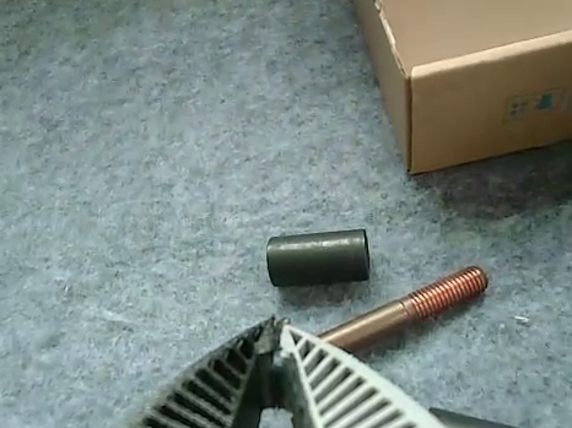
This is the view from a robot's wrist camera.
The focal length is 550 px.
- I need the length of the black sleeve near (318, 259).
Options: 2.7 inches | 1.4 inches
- 1.4 inches
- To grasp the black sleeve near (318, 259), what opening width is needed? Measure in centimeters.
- 1.7 centimeters
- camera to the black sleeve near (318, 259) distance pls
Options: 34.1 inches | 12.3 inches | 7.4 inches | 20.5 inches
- 7.4 inches
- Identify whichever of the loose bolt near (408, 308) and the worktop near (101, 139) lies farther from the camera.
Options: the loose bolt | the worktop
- the worktop
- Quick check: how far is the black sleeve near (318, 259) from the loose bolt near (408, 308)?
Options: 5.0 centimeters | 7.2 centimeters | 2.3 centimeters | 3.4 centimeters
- 3.4 centimeters
